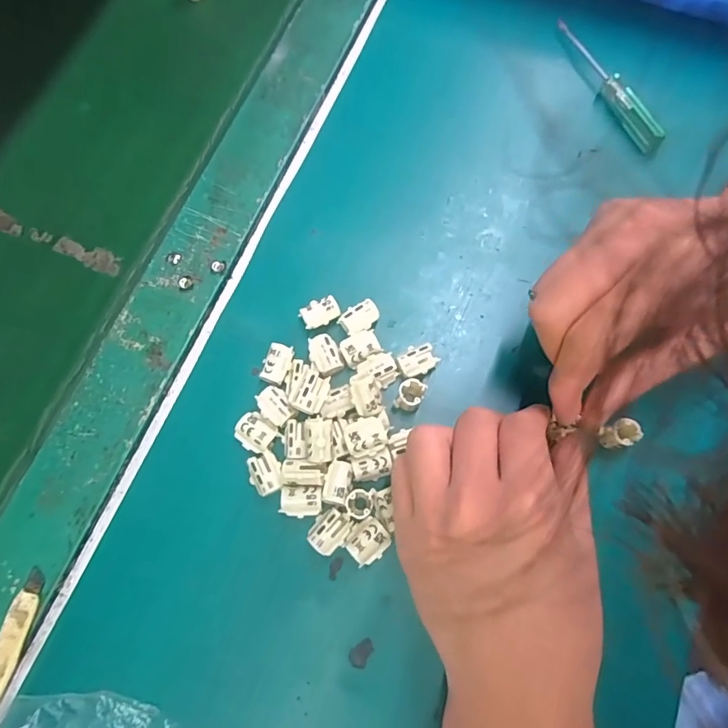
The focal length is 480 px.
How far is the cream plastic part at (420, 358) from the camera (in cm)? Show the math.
Edge pixels: (399, 371), (433, 352)
Actual size ≈ 2.3 cm
Size in the image = √((433 - 399)² + (371 - 352)²) = 39 px
Distance = focal length × actual size / size in the image = 480 × 2.3 / 39 = 28.3 cm
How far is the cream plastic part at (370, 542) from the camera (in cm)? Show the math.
Edge pixels: (350, 555), (384, 528)
Actual size ≈ 2.3 cm
Size in the image = √((384 - 350)² + (555 - 528)²) = 43 px
Distance = focal length × actual size / size in the image = 480 × 2.3 / 43 = 25.7 cm
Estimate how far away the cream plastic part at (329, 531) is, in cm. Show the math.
Edge pixels: (344, 512), (318, 553)
Actual size ≈ 2.6 cm
Size in the image = √((344 - 318)² + (553 - 512)²) = 49 px
Distance = focal length × actual size / size in the image = 480 × 2.6 / 49 = 25.5 cm
